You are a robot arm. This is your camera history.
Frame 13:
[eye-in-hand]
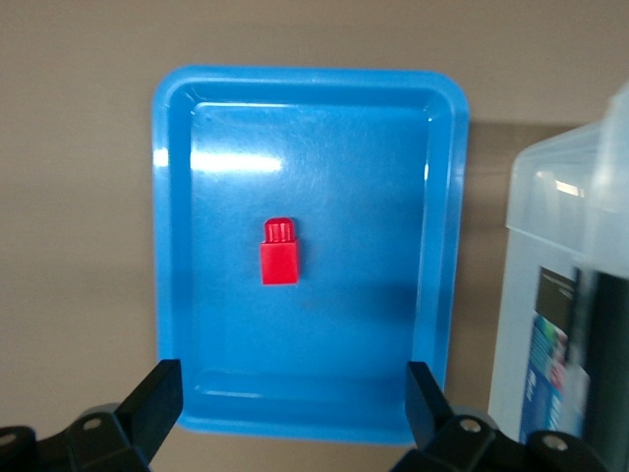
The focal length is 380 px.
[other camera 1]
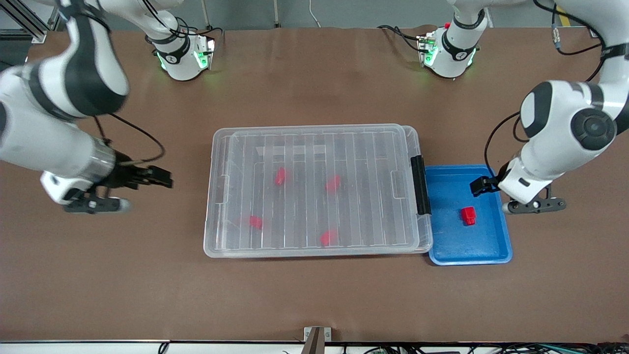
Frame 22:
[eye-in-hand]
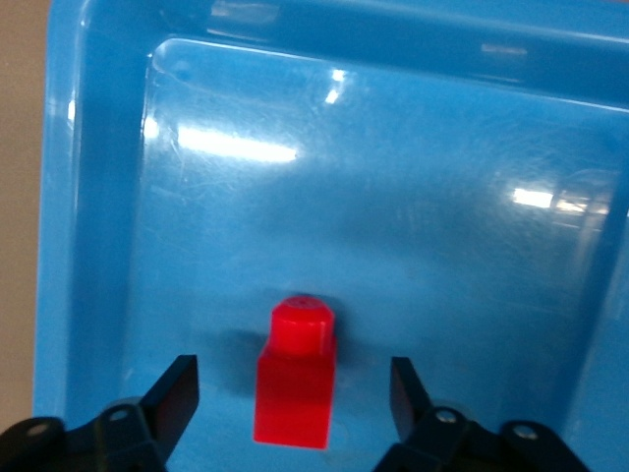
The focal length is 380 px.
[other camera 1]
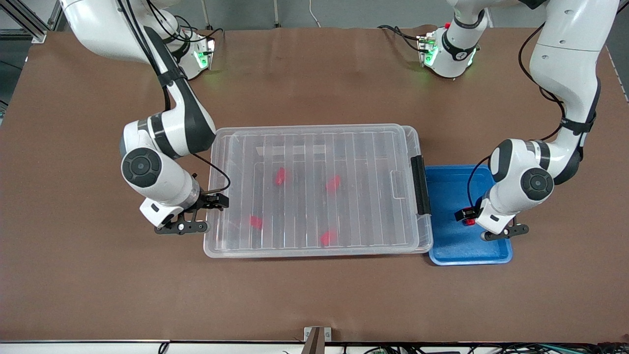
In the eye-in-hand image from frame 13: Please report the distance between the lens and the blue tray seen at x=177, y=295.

The blue tray seen at x=177, y=295 sits about 353 mm away.

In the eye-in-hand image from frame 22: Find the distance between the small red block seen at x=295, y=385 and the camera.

I'd say 154 mm.

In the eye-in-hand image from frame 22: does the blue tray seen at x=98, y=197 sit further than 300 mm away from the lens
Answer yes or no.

No

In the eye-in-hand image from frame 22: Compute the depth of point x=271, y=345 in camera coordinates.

It's about 161 mm away.

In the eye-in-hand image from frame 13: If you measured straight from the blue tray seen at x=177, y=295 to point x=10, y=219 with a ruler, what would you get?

That's roughly 183 mm.

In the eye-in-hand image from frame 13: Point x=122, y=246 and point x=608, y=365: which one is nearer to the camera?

Pretty sure it's point x=608, y=365.

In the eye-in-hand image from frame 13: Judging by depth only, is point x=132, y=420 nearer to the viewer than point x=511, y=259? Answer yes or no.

Yes

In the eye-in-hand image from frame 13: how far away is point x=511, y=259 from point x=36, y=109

462 mm or so.

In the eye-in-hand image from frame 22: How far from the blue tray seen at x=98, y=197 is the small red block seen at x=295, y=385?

Roughly 113 mm.

